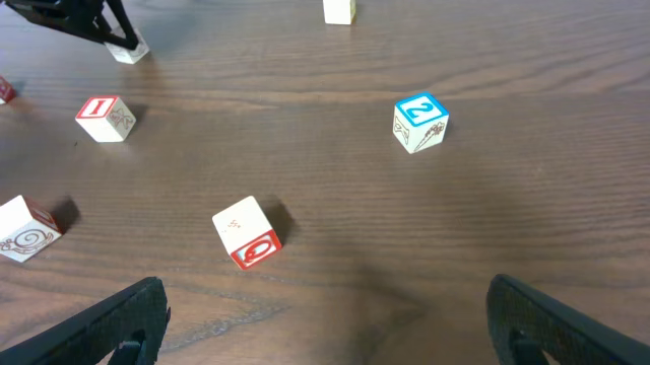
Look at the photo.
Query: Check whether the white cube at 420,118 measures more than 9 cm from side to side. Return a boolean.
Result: false
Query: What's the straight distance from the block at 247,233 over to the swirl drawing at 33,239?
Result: 16.4 cm
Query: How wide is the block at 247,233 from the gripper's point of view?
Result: 2.9 cm
